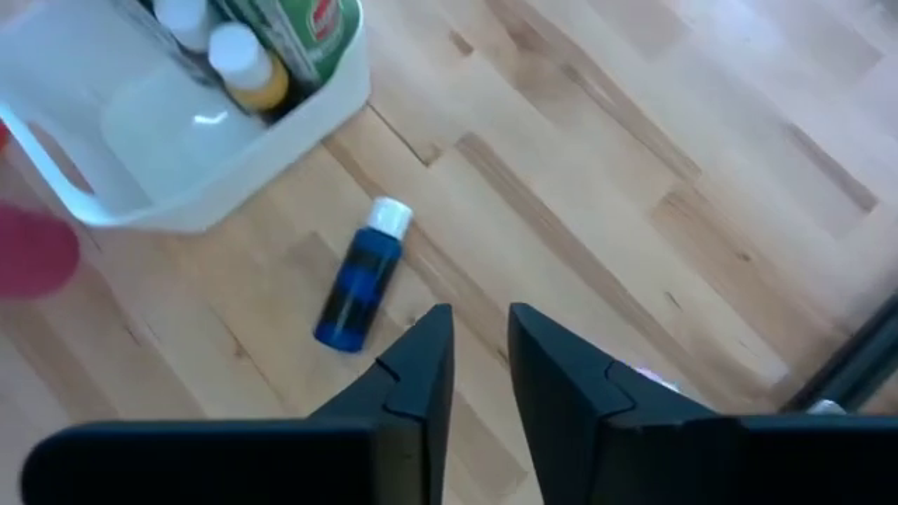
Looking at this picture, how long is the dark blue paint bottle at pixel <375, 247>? approximately 3.9 inches
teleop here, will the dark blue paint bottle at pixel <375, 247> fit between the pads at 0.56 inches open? nope
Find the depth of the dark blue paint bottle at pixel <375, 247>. approximately 11.3 inches
